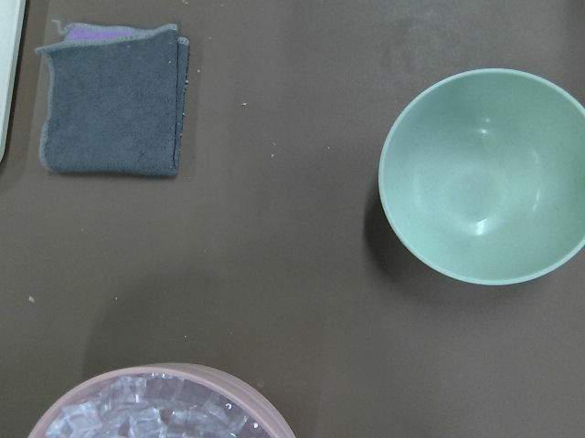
How far into the scene is the spot at (x=15, y=271), counting from the camera in cm? Roughly is fine.
Looks like 38 centimeters.

Which is further into the scene, the spot at (x=535, y=158) or the spot at (x=37, y=296)?
The spot at (x=37, y=296) sits farther back.

Is the spot at (x=436, y=396) at less than 50 centimeters from the camera? Reply YES or NO.
YES

Say the depth of the spot at (x=335, y=232). I need it in cm. Roughly is fine.
33 centimeters.

What's the depth to the spot at (x=354, y=121) in cm? Roughly is fine.
About 34 centimeters.

What is the distance between the spot at (x=15, y=271) and the spot at (x=335, y=232), measured point to point in cm? Roughly is fine.
They're about 29 centimeters apart.

